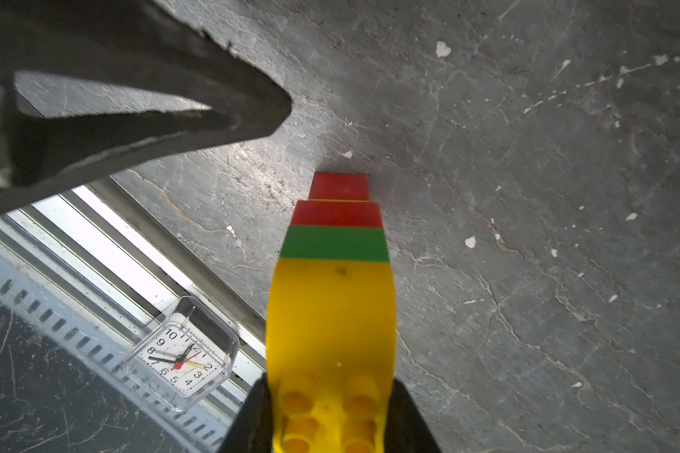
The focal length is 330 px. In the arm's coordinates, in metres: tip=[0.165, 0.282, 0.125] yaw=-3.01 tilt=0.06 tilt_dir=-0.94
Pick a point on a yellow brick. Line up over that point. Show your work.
Yellow brick: at (332, 318)
Spot straight below the gripper: (334, 396)
Gap right in the picture ≈ -0.001 m
Gap up in the picture ≈ 0.023 m
Picture right, in the arm's axes = (cos(yaw), sin(yaw)) = (cos(-3.01), sin(-3.01)) = (-0.991, -0.131)
Picture up, in the arm's axes = (-sin(yaw), cos(yaw)) = (0.131, -0.991)
Move = gap right × picture right + gap up × picture up = -0.001 × (-0.991, -0.131) + 0.023 × (0.131, -0.991) = (0.004, -0.023) m
New position = tip + move = (0.165, 0.282) + (0.004, -0.023) = (0.169, 0.259) m
Distance to move = √(0.004² + (-0.023)²) = 0.023 m
Already lined up (within 0.02 m)? 0.023 ≥ 0.02, so no
